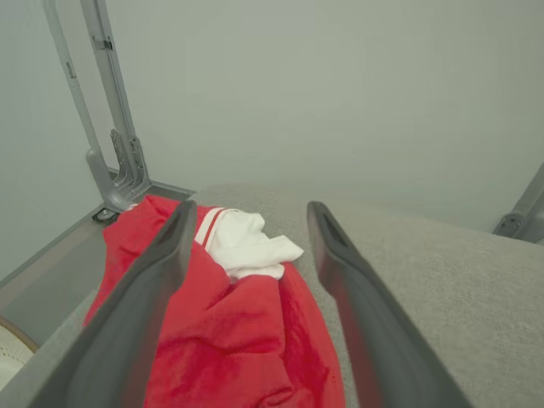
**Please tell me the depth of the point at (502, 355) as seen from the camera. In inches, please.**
The camera is 8.9 inches from the point at (502, 355).

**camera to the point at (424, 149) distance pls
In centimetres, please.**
Somewhere near 58.5 centimetres.

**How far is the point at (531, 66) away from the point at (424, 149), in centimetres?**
20.0 centimetres

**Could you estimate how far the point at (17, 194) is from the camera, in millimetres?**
Approximately 528 millimetres.

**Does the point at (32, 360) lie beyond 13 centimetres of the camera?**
yes

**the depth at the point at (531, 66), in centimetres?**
That's 46.0 centimetres.

